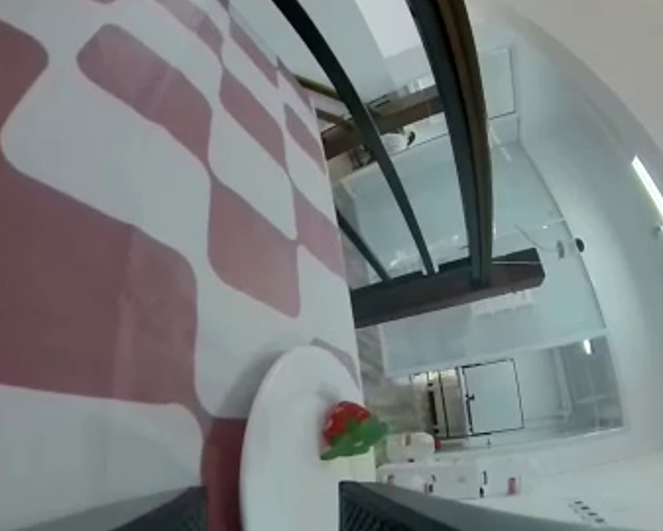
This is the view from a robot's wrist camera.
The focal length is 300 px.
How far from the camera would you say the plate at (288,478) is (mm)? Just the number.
125

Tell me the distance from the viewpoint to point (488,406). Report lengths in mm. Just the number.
3586

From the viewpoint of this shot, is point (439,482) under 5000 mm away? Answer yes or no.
Yes

